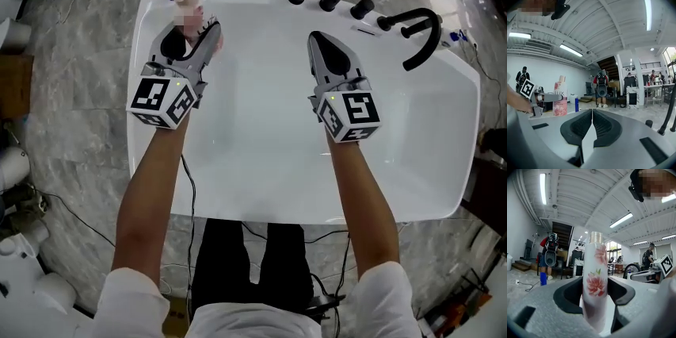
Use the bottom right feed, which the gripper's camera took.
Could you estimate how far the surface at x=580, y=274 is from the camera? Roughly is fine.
Approx. 2.0m
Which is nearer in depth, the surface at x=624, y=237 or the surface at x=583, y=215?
The surface at x=583, y=215
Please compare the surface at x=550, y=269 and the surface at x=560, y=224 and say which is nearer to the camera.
The surface at x=550, y=269
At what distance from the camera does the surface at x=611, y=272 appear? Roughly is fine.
Approx. 3.7m
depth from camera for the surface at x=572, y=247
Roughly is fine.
Approx. 3.8m
